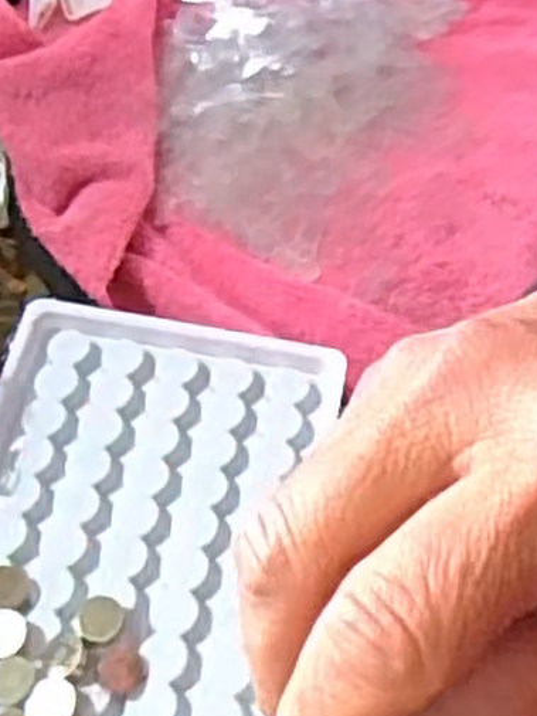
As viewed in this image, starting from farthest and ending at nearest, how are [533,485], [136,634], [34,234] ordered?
1. [34,234]
2. [136,634]
3. [533,485]

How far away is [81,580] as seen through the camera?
278 millimetres

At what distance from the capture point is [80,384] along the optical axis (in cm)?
30.8

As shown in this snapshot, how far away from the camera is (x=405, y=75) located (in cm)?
40.4

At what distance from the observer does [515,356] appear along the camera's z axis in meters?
0.193

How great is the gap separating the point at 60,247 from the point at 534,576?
0.201 meters

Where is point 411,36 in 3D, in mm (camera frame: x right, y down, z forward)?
(54, -122, 413)

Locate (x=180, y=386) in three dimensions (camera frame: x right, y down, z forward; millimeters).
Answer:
(-25, 8, 308)

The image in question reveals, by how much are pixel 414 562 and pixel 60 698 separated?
114 millimetres

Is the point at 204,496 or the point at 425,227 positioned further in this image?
the point at 425,227

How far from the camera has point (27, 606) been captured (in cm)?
27.1

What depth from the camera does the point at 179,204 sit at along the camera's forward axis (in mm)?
369

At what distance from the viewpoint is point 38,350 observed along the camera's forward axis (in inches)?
12.31

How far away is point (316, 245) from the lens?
1.200 ft

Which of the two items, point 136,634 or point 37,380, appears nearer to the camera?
point 136,634

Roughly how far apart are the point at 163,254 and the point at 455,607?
0.667ft

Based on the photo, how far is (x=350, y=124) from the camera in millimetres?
392

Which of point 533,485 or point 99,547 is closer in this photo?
point 533,485

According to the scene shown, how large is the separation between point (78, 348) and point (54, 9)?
0.151 metres

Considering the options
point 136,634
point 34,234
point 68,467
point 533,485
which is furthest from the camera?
point 34,234

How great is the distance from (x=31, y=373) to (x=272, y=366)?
0.068 meters

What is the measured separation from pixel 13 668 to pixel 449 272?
0.187 metres

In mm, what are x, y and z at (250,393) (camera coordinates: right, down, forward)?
(-5, 10, 311)
